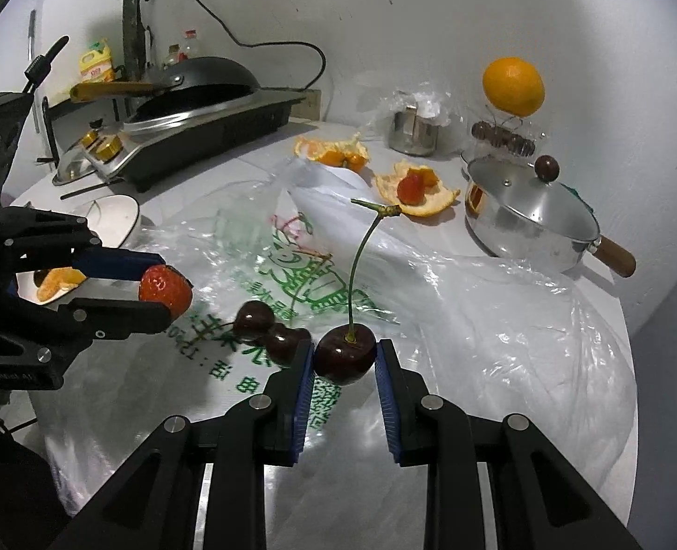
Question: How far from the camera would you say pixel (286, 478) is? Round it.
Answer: 12 cm

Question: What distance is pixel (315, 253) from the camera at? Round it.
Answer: 21 cm

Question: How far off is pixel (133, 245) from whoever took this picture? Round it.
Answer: 20 cm

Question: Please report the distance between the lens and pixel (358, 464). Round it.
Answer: 13 cm

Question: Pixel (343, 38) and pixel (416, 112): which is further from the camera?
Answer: Pixel (343, 38)

